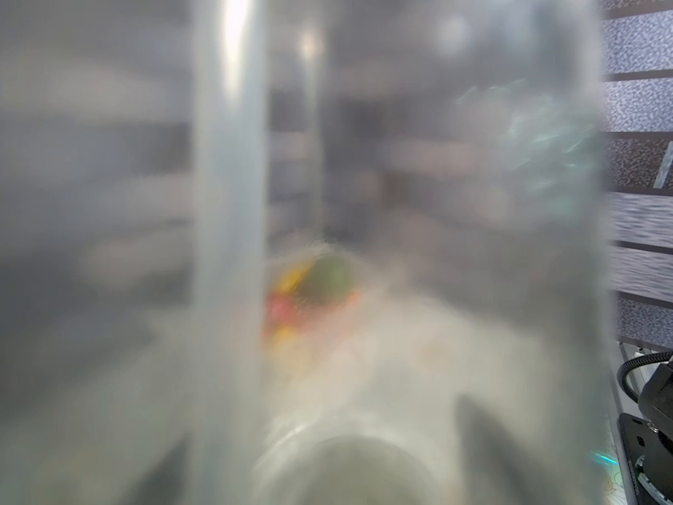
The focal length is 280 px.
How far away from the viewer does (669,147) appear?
1.455ft

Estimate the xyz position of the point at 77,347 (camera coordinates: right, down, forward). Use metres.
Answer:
(-0.440, 0.150, 0.495)

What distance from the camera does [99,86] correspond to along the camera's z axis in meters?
0.460

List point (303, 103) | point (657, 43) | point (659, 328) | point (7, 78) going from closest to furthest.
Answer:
1. point (7, 78)
2. point (657, 43)
3. point (659, 328)
4. point (303, 103)

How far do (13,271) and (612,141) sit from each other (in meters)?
0.970

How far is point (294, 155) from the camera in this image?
81.1 cm

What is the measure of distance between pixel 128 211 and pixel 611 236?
0.889 metres

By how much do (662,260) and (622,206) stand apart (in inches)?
4.36

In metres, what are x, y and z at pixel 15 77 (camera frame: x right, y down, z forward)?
(-0.429, -0.219, 0.391)

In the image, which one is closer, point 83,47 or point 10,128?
point 10,128

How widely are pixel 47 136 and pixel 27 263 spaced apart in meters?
0.176

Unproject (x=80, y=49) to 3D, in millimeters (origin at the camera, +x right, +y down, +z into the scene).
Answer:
(-385, -286, 436)

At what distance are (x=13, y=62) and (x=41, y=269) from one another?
265 mm

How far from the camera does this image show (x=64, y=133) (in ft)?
1.436

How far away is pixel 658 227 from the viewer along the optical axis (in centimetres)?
47.6

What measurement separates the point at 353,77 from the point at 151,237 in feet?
1.917

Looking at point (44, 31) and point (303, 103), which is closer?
point (44, 31)

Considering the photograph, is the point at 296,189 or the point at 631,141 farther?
the point at 296,189

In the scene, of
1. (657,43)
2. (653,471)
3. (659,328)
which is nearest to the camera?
(653,471)

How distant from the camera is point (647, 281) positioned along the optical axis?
19.76 inches

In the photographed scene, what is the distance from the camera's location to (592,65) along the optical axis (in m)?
0.471

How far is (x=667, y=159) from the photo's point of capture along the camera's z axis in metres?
0.448

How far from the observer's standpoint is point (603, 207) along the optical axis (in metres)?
0.515
